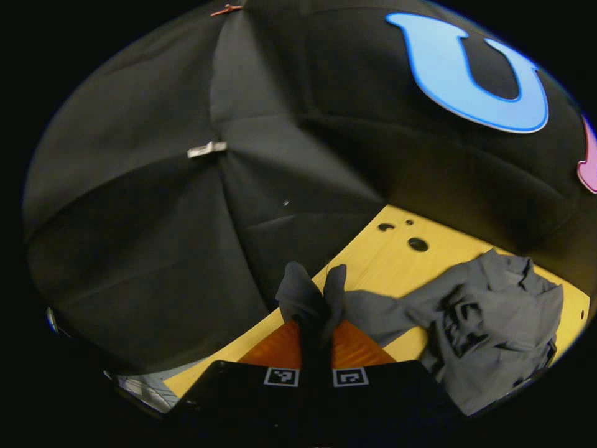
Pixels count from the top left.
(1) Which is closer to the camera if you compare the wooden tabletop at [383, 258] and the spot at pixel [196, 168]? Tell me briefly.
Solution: The wooden tabletop at [383, 258] is nearer.
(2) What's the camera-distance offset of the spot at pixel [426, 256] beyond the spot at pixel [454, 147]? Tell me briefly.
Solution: Looks like 4.2 inches.
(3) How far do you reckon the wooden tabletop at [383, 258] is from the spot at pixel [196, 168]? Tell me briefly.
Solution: Around 21.0 inches, point to point.
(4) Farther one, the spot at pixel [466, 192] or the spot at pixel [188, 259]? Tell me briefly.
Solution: The spot at pixel [188, 259], I'd say.
